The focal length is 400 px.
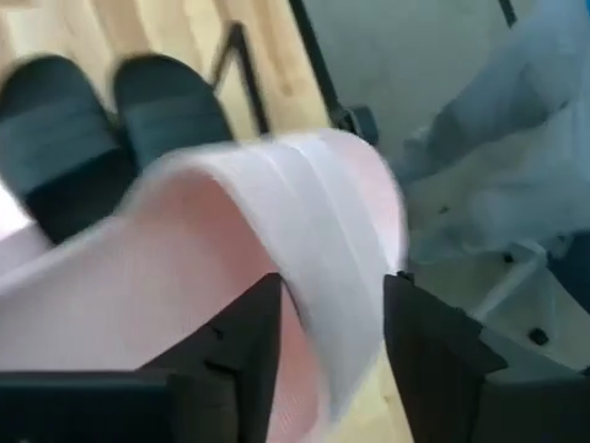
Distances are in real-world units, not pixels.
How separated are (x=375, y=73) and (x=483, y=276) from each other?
946 millimetres

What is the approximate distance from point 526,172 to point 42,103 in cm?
71.3

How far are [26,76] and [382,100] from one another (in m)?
1.41

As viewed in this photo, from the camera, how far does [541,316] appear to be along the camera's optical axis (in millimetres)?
1626

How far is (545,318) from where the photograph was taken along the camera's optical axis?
64.19 inches

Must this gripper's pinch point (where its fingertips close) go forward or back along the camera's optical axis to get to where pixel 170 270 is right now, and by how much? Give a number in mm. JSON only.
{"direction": "forward", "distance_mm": 73}

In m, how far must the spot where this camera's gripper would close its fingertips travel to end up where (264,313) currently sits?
0.03

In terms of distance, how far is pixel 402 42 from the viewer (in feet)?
5.43

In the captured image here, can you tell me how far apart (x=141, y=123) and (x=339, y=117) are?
0.25 metres

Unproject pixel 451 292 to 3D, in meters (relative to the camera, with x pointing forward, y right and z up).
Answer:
(1.587, 0.632, -0.285)

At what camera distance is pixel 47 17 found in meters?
0.42

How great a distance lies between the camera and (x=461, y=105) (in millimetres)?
905

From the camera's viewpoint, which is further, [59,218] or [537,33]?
[537,33]

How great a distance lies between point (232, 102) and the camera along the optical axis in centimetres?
47.3

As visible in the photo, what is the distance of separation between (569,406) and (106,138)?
345 mm

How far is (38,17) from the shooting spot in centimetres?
42.1

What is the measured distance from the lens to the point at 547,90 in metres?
0.67

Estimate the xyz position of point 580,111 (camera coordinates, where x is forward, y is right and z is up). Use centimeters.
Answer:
(59.4, 43.6, 16.8)

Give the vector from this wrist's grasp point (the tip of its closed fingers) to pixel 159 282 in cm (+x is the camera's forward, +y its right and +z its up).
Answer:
(7.4, -7.4, -0.8)

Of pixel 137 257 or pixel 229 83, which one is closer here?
pixel 137 257

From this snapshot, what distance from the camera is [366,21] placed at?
5.312ft

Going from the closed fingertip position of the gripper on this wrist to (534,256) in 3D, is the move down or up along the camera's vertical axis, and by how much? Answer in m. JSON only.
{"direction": "down", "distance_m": 0.116}

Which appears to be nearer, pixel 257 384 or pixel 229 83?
pixel 257 384

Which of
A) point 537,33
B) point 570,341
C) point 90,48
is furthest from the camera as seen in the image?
point 570,341

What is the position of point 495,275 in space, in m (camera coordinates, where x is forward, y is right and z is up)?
(1.655, 0.848, -0.226)

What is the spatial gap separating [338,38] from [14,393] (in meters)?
1.71

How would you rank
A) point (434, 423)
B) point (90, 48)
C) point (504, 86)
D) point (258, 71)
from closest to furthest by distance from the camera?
point (434, 423) → point (90, 48) → point (258, 71) → point (504, 86)
